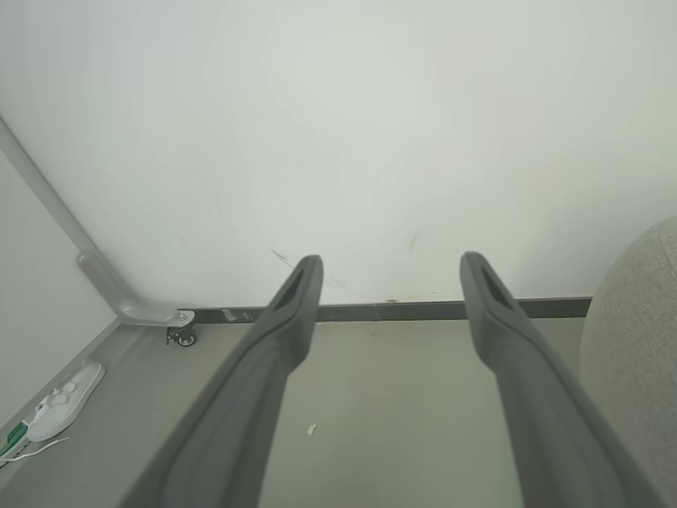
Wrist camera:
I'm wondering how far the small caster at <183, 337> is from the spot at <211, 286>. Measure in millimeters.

136

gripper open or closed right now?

Open, jaws apart

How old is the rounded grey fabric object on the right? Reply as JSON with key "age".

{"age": "can't tell from the photo"}

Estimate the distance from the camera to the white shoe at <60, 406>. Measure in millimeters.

734

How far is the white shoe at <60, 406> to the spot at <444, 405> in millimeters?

749

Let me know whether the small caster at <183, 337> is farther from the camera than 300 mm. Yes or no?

yes

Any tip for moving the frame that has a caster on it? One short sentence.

Push it slowly and keep the wheel clear of loose items on the floor.

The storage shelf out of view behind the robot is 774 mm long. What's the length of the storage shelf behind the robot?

774 mm

